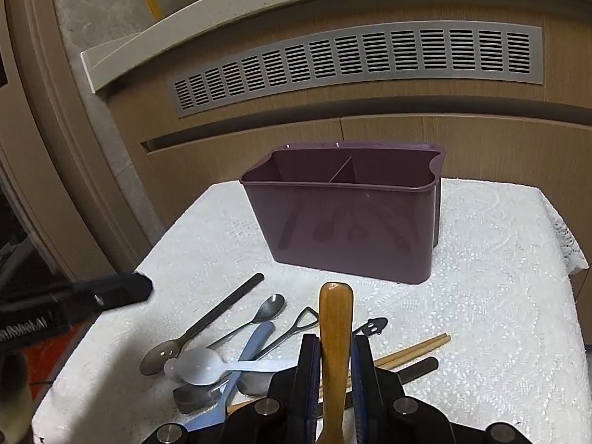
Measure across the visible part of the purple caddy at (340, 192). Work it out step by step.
Actual size: about 13.4 cm
Endpoints: (335, 272), (344, 143)
Size in the image = sqrt((344 - 335)^2 + (272 - 143)^2) = 129 px
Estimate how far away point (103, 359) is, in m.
0.288
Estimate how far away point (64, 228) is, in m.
0.523
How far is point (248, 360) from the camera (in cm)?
26.5
